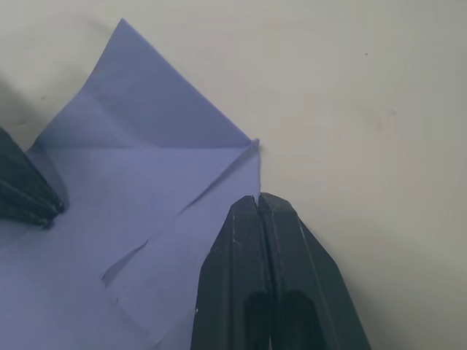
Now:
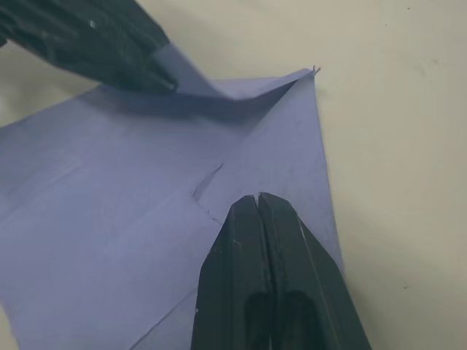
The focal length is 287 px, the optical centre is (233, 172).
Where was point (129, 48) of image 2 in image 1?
moved
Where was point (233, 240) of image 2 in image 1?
on the gripper
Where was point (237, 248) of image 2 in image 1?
on the gripper
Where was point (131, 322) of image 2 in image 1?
out of view
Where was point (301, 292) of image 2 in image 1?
on the gripper
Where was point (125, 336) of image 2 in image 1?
out of view
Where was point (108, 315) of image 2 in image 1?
out of view
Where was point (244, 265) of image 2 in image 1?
on the gripper
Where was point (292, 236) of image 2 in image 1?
on the gripper
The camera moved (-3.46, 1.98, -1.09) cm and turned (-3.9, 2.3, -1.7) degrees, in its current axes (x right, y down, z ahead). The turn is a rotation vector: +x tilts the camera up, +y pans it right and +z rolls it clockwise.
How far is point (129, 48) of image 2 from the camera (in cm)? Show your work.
Same point in image 1: it moved, so can't triangulate
Depth by eye ≈ 9.1 cm
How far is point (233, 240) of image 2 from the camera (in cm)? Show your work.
Same point in image 1: it moves with the camera, so can't triangulate
Depth by eye ≈ 6.7 cm
